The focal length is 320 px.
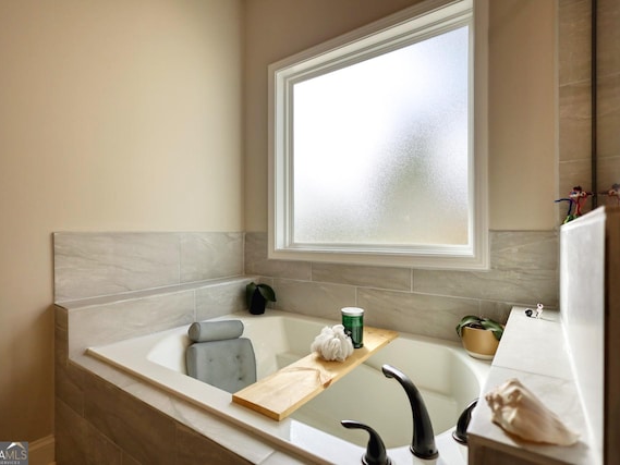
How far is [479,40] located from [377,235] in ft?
3.30

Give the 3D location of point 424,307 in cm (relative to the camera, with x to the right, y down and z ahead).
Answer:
(55, 36, 152)

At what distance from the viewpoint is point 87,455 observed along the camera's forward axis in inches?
45.3

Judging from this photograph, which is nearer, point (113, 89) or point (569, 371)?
point (569, 371)

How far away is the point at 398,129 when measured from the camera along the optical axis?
171cm

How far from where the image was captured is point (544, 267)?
4.12ft

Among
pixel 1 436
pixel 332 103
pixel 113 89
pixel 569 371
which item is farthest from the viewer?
pixel 332 103

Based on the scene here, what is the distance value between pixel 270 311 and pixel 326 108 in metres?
1.33

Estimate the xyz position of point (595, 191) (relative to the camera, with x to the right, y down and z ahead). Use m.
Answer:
(1.04, -0.15, 1.16)

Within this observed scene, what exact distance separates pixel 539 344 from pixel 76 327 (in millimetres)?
1629

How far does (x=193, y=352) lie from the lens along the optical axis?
1.42 meters

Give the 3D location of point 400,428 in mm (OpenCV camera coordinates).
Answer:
(365, 792, 1278)

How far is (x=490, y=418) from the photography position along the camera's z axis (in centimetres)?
52

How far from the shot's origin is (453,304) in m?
1.45

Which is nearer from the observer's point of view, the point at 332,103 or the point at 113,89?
the point at 113,89

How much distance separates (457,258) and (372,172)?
672mm

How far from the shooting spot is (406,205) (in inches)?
66.2

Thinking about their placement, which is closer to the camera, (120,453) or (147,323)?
(120,453)

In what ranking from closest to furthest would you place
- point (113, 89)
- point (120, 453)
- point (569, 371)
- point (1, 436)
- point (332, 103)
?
point (569, 371), point (120, 453), point (1, 436), point (113, 89), point (332, 103)

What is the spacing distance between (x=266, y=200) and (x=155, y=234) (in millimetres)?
723

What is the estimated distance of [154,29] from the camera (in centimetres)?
171

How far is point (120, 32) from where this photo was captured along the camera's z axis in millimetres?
1570

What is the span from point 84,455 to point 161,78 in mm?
1775
